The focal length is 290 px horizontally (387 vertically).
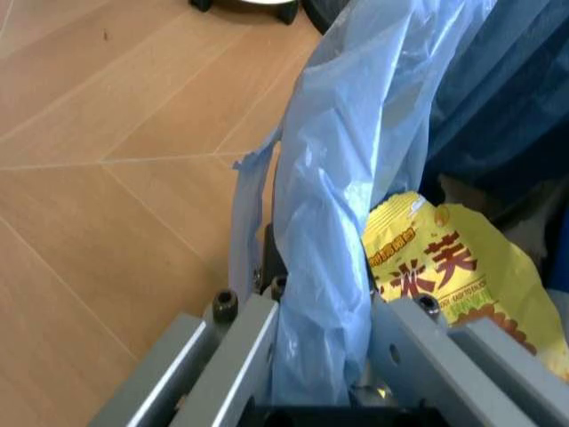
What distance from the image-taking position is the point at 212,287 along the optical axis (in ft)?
1.461
